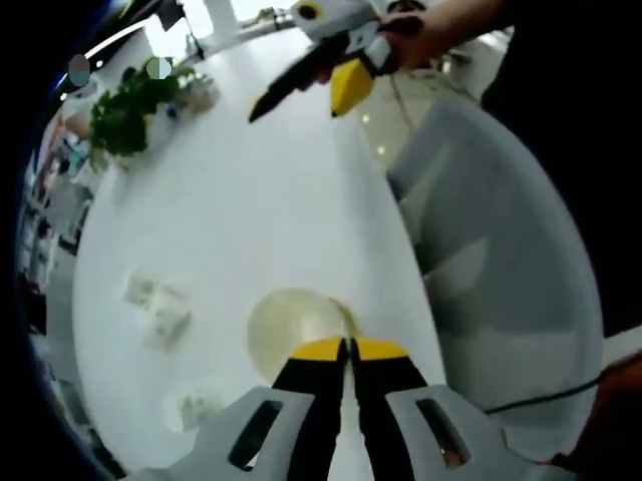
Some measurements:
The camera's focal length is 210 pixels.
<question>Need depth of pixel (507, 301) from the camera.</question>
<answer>~0.174 m.</answer>
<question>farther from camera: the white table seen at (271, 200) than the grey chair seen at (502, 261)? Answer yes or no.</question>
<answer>Yes.</answer>
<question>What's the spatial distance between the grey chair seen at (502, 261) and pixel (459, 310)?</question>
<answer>~0.092 m.</answer>
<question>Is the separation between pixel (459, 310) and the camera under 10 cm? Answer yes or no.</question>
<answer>No.</answer>
